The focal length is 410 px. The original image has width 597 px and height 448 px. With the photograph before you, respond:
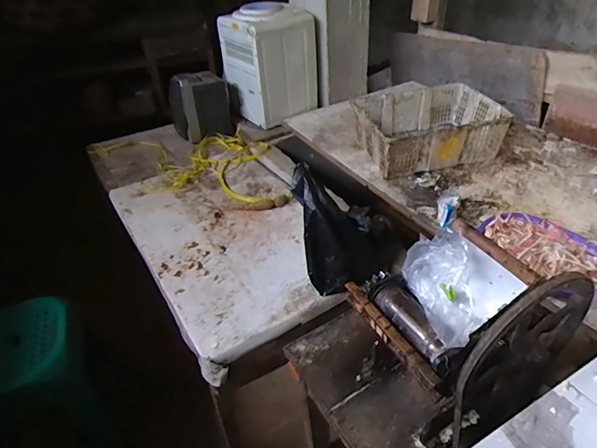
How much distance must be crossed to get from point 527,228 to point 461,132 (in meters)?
0.437

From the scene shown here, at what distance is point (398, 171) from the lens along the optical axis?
1.380 m

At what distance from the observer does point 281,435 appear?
1346 mm

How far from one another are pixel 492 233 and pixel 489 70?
0.980 meters

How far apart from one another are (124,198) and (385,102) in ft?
3.332

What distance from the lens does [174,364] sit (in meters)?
1.280

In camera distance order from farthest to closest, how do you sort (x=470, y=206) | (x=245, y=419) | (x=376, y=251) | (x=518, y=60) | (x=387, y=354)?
(x=518, y=60)
(x=245, y=419)
(x=470, y=206)
(x=376, y=251)
(x=387, y=354)

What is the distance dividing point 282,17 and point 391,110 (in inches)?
21.79

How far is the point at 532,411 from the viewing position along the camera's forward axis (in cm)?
54.4

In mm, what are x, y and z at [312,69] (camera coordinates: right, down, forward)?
(62, -666, 1778)

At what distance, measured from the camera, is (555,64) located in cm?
148.7

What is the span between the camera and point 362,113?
1484mm

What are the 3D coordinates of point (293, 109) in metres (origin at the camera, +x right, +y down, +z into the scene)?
(-0.023, -0.509, 1.825)

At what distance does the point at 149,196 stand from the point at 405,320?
1.098 meters

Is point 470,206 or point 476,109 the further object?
point 476,109

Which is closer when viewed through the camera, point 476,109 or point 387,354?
point 387,354

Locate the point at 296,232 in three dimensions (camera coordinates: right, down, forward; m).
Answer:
(-0.008, 0.025, 1.260)

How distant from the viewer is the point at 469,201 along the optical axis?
4.174 feet

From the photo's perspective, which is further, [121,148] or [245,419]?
[121,148]

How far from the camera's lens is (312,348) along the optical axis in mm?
909

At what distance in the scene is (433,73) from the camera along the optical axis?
195.2 cm

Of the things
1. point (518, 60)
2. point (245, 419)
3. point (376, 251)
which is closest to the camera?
point (376, 251)

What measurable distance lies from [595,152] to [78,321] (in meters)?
1.784
